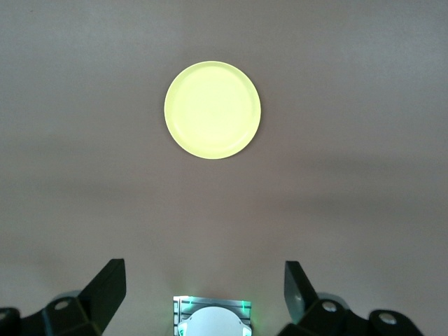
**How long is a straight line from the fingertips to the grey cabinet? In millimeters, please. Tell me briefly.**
I can't tell, because I don't see any grey cabinet.

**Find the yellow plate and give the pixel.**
(x=211, y=109)

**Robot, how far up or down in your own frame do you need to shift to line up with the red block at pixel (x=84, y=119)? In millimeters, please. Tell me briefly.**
I can't see the red block here.

